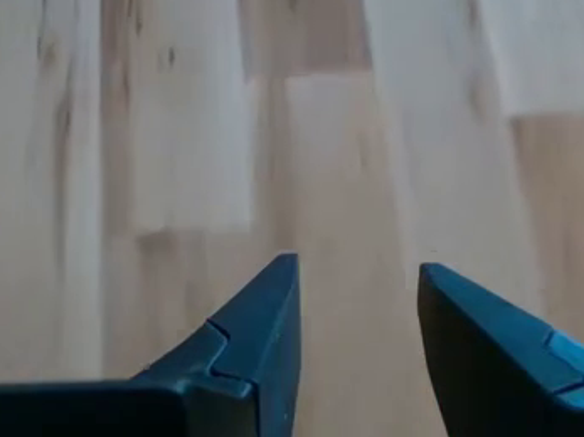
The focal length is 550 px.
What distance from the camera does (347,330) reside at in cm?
16.0

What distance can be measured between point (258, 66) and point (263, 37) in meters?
0.011

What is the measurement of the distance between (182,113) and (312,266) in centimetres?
6.2

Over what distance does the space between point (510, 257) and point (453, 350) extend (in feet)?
0.311

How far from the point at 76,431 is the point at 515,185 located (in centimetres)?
16.6

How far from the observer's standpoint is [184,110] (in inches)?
6.71

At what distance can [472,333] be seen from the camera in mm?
78

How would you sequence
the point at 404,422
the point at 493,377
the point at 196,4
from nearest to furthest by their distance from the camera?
1. the point at 493,377
2. the point at 404,422
3. the point at 196,4

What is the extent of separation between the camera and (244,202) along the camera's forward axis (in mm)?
166

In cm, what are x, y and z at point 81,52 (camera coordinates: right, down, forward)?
(-6.6, -5.2, 17.2)

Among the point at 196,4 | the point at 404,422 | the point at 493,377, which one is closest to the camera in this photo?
the point at 493,377

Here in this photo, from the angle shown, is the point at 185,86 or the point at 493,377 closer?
the point at 493,377

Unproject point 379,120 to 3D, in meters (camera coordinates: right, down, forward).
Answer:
(0.029, -0.032, 0.177)

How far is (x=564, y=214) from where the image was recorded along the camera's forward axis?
0.574ft

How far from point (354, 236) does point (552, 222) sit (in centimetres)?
6.7

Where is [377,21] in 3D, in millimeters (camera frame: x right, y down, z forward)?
(30, -69, 185)

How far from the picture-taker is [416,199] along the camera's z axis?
17.1 centimetres

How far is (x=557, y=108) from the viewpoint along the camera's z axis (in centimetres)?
18.4

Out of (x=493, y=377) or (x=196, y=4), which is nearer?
(x=493, y=377)

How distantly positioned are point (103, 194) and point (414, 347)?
0.101m

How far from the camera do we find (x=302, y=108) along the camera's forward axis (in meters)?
0.175

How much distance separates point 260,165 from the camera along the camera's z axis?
16.9 centimetres

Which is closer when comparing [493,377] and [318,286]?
[493,377]
